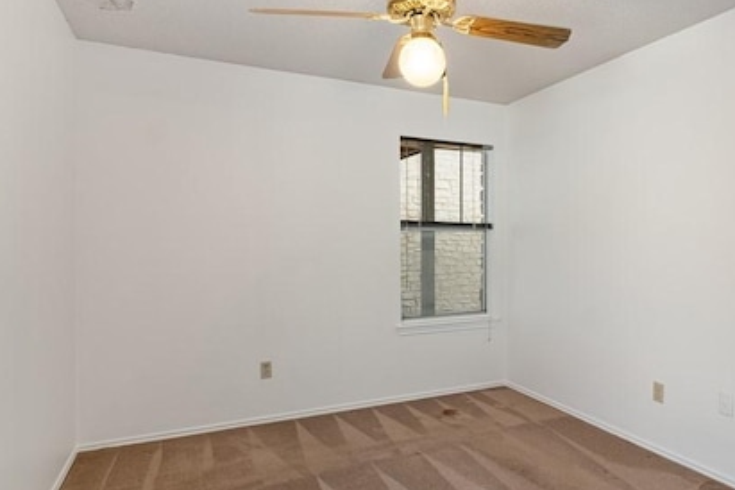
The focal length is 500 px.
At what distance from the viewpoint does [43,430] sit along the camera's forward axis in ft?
8.26

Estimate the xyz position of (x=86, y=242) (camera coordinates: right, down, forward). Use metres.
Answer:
(-1.62, -0.02, 3.22)

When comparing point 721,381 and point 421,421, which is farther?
point 421,421

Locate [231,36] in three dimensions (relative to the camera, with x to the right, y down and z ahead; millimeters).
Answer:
(-753, -1198, 3020)

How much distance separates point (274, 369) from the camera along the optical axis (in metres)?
3.60

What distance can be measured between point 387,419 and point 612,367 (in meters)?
1.57

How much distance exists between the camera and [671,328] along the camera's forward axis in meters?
2.66

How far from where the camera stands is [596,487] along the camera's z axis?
2392mm

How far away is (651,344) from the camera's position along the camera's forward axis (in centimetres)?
279

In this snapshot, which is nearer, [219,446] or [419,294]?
[219,446]

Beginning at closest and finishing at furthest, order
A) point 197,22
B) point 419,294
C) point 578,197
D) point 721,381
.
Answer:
point 721,381 → point 197,22 → point 578,197 → point 419,294

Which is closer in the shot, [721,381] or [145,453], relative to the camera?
[721,381]

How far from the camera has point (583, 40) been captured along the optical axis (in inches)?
110

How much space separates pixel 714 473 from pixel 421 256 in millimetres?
2427

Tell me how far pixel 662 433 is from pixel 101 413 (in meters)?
3.34

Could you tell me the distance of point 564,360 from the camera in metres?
3.53

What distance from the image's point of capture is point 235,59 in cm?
341

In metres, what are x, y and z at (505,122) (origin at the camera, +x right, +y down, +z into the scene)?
(1.22, -1.07, 4.22)

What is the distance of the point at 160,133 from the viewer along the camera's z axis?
3.36m

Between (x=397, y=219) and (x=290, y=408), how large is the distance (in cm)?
158

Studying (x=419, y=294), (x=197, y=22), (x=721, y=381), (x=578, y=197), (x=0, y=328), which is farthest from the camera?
(x=419, y=294)

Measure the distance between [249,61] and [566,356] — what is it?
3.00m

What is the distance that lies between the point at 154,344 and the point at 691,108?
11.4 ft
